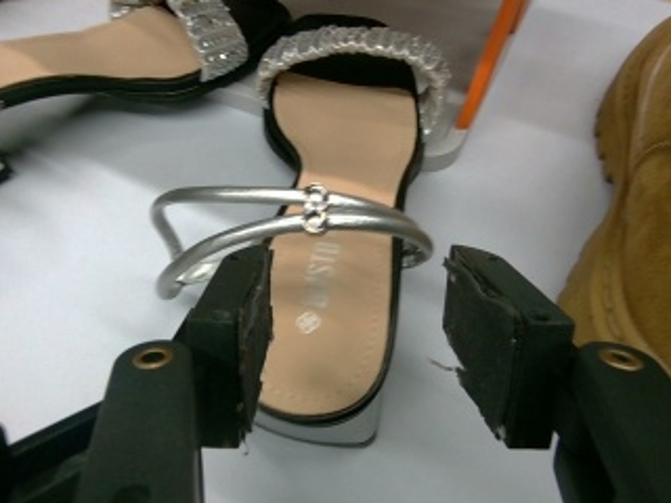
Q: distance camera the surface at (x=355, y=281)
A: 15.8 cm
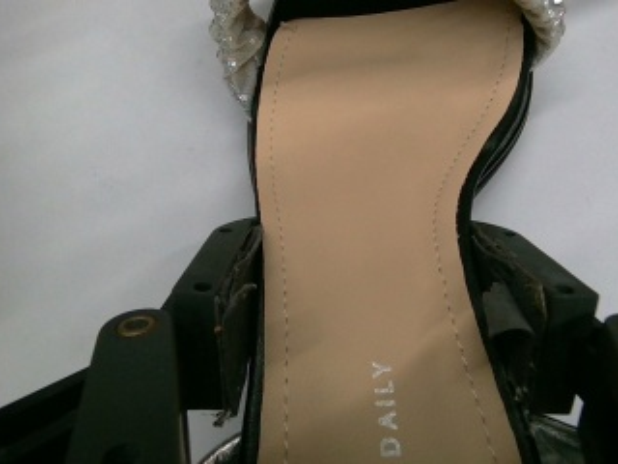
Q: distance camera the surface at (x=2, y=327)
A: 12.6 cm
